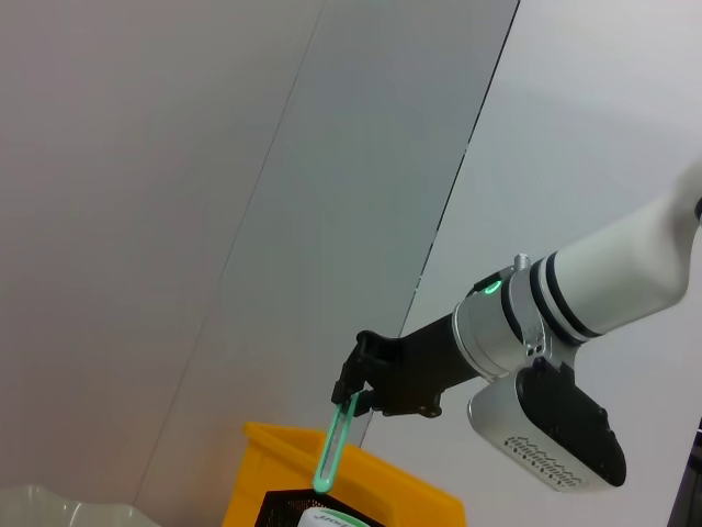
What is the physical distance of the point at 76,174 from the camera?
0.48 metres

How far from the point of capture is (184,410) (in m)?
0.64

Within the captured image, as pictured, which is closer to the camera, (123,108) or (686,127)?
(123,108)

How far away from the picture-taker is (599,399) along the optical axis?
863mm

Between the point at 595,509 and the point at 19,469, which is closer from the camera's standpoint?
the point at 19,469

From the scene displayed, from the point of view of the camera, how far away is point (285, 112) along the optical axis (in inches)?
25.60

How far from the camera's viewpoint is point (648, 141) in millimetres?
898

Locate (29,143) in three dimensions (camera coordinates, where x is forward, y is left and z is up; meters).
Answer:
(0.450, 0.209, 0.082)

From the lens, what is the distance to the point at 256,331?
2.288 feet

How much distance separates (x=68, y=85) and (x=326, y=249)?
363 millimetres

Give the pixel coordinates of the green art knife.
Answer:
(331, 449)

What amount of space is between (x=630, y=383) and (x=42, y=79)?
745mm

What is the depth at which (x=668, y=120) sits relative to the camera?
0.89 m

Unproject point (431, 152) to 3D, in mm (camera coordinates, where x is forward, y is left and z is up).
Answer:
(911, -120, 156)

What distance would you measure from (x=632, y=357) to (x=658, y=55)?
41.0cm

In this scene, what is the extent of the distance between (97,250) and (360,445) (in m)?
0.57

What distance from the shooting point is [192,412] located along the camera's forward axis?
2.131ft

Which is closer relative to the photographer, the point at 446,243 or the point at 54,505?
the point at 54,505
